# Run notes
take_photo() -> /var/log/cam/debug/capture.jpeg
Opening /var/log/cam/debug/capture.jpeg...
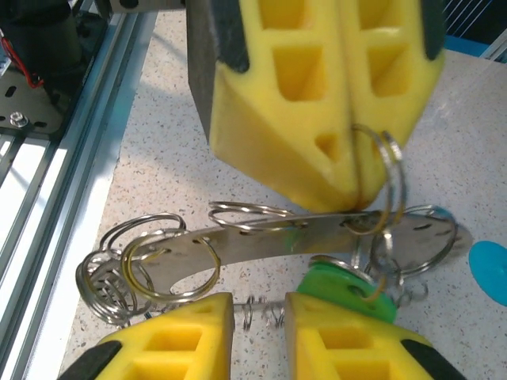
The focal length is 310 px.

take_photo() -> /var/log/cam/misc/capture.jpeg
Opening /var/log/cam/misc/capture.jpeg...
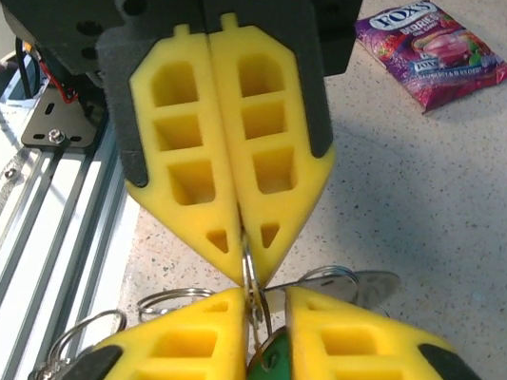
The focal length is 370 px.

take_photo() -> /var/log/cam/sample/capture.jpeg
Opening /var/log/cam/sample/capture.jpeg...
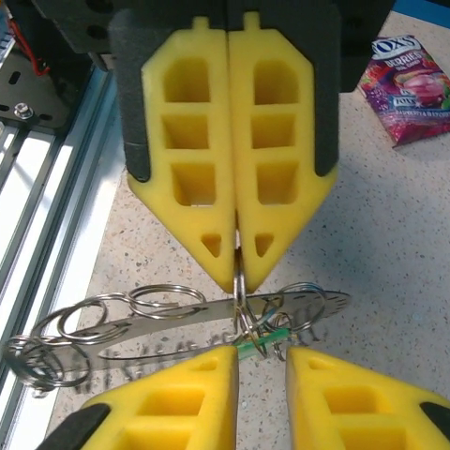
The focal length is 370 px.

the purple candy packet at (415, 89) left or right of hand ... Right
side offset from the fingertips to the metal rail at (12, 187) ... Left by 7.9 inches
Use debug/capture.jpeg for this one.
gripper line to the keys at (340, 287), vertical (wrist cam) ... Up by 0.4 inches
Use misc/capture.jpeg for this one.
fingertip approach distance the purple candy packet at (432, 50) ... 14.2 inches
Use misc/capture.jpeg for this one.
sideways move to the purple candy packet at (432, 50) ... Right by 7.3 inches
